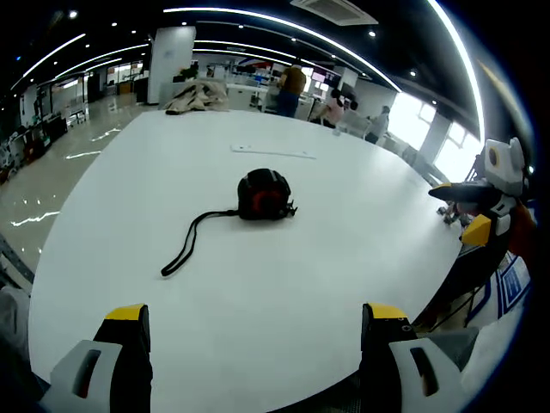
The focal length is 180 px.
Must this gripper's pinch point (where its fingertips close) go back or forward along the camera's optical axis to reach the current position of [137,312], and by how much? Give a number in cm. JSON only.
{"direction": "back", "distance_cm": 4.0}

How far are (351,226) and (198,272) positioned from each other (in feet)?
1.061

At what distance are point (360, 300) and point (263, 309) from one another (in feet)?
0.531

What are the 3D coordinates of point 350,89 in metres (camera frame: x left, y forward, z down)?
(-2.101, 3.253, -3.139)

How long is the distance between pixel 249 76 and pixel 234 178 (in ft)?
19.102

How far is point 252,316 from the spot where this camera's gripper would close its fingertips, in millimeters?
111

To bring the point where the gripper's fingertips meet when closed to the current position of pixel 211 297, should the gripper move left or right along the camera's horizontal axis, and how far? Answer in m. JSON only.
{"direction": "left", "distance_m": 0.070}

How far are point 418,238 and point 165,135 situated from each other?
0.912m

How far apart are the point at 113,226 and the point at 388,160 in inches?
59.15

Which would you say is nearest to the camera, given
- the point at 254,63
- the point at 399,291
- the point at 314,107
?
the point at 399,291

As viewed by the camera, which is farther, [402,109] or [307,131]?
[402,109]

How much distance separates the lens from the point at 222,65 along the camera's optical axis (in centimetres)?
416.9

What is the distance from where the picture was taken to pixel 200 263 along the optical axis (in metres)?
0.240

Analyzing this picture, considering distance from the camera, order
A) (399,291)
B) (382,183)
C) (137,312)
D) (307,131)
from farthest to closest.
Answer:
(307,131), (382,183), (399,291), (137,312)

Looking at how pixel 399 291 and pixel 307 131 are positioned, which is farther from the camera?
pixel 307 131

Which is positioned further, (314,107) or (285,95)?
(314,107)

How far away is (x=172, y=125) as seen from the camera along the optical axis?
608 mm

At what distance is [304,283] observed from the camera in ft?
0.831

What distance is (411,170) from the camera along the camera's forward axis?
1180mm

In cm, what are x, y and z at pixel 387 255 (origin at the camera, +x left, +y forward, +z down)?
(-27.6, 33.6, 8.3)

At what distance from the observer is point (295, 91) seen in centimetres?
246.9

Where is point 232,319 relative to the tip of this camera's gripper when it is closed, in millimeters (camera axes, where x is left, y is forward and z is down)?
(42, 80, 65)

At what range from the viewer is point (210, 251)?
0.258 m

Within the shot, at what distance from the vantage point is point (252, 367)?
15.6cm

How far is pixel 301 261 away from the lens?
28.2 cm

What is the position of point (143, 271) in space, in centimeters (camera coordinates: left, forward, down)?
(16.8, 20.6, 7.4)

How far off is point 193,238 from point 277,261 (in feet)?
0.431
